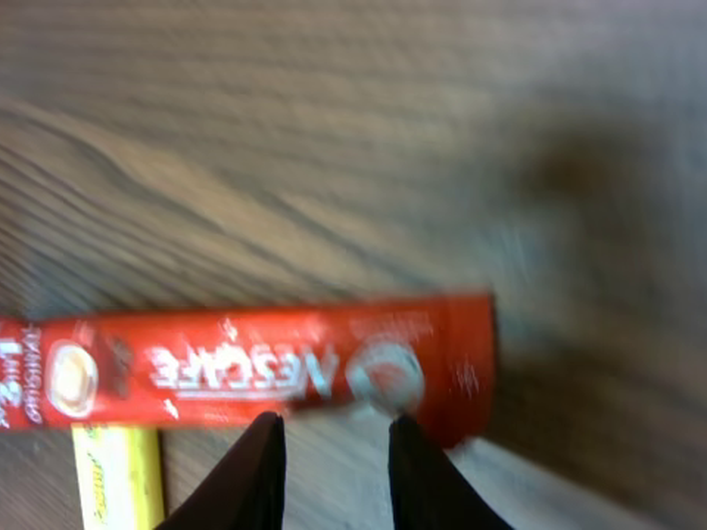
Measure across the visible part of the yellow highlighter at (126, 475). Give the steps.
Physical size ≈ 2.4 cm
Endpoints: (79, 480), (160, 473)
Size in pixels = √((160 − 79)² + (480 − 473)²) = 81 px
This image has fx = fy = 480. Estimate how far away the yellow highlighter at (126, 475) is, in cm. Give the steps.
Distance from the camera = focal length × physical size ÷ size in pixels = 480 × 2.4 ÷ 81 = 14.2 cm
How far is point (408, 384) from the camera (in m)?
0.095
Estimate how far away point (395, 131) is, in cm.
10.2
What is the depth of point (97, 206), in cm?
14.4
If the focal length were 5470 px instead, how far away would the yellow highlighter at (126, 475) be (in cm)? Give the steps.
Distance from the camera = focal length × physical size ÷ size in pixels = 5470 × 2.4 ÷ 81 = 162.1 cm
